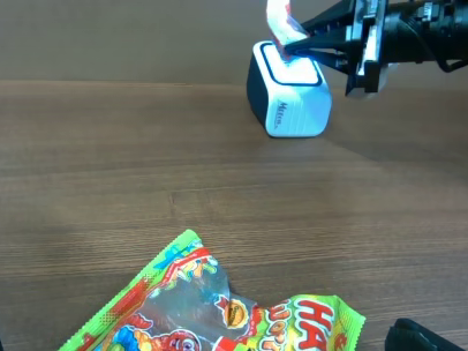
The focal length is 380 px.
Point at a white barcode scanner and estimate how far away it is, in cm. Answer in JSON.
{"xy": [288, 92], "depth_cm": 46.4}
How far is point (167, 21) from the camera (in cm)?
53.9
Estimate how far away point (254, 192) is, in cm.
39.9
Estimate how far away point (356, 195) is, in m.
0.412
